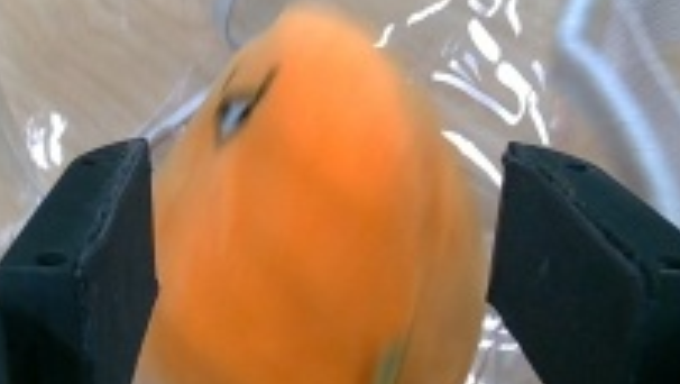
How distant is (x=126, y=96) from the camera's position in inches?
14.49

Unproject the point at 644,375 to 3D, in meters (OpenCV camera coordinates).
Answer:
(0.030, 0.018, 0.077)

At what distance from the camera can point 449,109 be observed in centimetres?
36.6

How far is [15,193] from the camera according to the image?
331mm

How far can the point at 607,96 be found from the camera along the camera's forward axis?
179mm

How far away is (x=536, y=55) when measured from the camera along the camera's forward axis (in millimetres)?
390

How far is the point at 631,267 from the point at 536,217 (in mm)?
20

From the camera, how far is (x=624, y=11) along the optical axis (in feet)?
0.589

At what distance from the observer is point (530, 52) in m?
0.390

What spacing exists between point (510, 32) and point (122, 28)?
210mm

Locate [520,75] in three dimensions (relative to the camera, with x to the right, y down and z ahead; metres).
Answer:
(0.090, -0.059, 0.380)

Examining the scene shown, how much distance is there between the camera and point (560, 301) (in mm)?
91

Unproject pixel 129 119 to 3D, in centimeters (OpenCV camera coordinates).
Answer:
(-10.6, -3.7, 36.0)

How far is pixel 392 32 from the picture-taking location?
0.396 m
